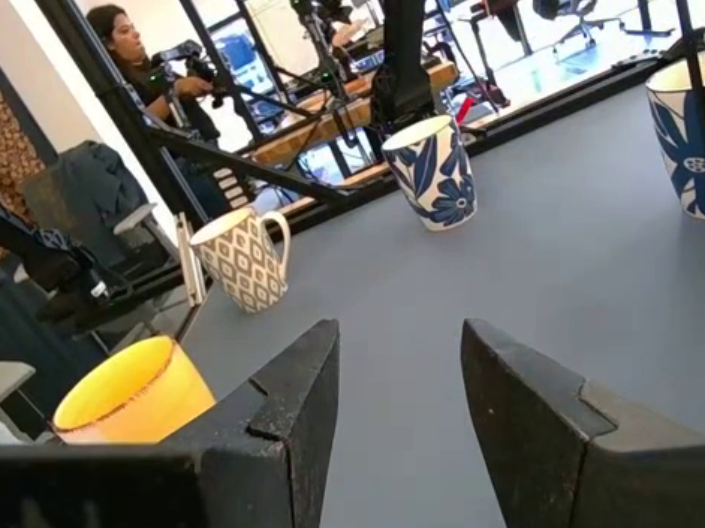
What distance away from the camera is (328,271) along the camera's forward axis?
0.57 meters

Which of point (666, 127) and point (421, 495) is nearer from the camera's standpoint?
point (421, 495)

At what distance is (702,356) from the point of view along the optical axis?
263 millimetres

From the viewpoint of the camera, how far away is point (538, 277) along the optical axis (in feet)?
1.27

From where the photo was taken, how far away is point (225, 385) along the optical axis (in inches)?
18.02

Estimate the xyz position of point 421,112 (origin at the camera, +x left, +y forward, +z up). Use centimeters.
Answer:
(-9.7, 67.8, 21.2)

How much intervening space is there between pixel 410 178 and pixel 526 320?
0.23m

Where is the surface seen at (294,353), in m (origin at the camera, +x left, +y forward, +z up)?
(0.010, 0.086, -0.016)

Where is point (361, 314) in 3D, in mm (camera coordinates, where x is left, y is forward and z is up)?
(-9, 458, -48)

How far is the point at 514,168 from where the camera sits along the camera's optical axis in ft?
1.96

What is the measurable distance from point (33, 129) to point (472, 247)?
396.9cm

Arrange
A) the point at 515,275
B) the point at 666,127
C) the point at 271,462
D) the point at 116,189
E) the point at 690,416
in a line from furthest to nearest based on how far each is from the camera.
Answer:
the point at 116,189
the point at 515,275
the point at 666,127
the point at 690,416
the point at 271,462

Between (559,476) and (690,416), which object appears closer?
(559,476)

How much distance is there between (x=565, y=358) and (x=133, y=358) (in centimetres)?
29.8

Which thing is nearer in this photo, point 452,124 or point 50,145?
point 452,124

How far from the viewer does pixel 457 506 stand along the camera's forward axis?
255mm

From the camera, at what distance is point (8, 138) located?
3447 mm

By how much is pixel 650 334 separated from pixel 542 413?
0.28 metres

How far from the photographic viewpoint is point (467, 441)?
28.5 centimetres

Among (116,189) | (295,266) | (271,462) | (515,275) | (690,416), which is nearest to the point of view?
(271,462)

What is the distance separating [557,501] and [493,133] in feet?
2.50

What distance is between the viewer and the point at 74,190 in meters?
3.24

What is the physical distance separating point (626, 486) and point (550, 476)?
1.7 centimetres
